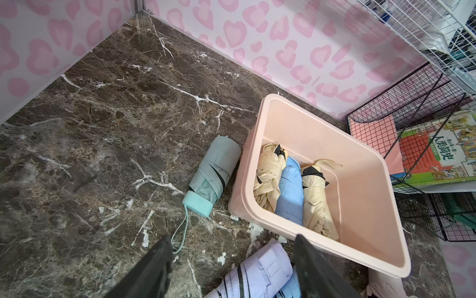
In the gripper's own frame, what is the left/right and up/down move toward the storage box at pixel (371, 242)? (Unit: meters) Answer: 0.251 right, 0.190 down
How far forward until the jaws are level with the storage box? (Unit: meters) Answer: 0.134
